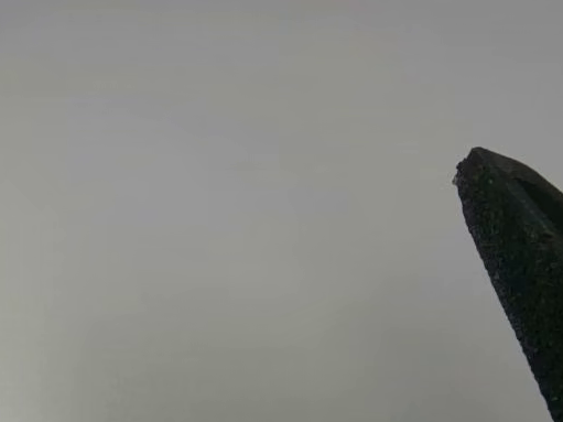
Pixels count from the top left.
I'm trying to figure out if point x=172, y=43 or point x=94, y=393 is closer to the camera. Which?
point x=94, y=393
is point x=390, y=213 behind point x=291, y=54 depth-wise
no
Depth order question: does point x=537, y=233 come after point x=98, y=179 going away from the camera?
no
